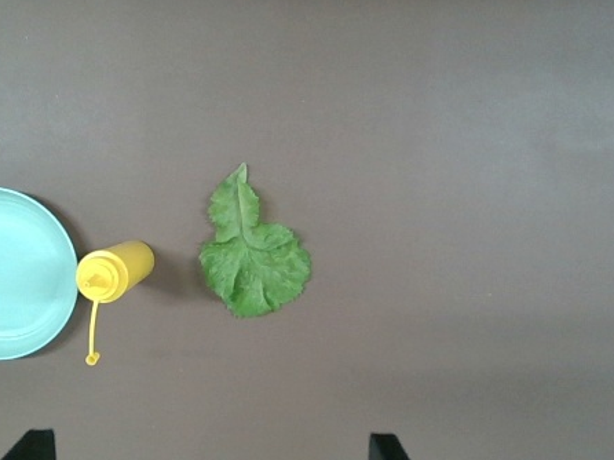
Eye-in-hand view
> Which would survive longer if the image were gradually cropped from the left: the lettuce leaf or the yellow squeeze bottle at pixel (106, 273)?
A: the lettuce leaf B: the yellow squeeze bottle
A
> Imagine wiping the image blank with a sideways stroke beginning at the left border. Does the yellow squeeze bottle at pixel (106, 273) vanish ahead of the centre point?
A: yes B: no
A
